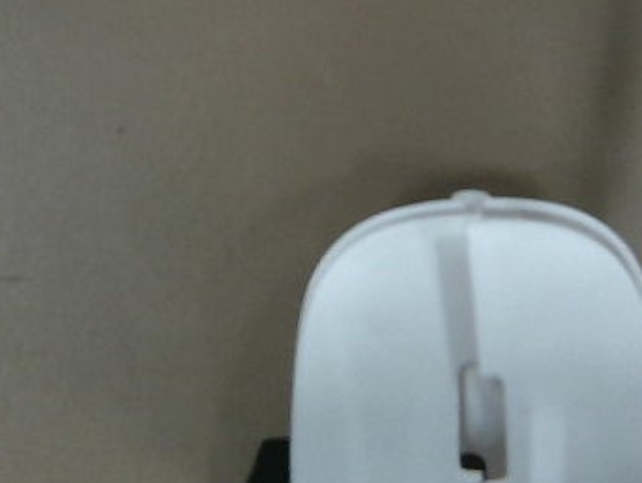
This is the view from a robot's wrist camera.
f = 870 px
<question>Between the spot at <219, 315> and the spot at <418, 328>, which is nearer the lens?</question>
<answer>The spot at <418, 328>.</answer>
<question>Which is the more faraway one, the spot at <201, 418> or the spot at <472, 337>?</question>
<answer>The spot at <201, 418>.</answer>
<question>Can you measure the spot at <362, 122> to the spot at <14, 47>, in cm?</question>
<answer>5.5 centimetres.</answer>
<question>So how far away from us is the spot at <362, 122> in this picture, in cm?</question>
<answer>13.7 centimetres.</answer>
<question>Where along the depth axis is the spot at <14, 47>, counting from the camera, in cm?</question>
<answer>13.7 centimetres.</answer>
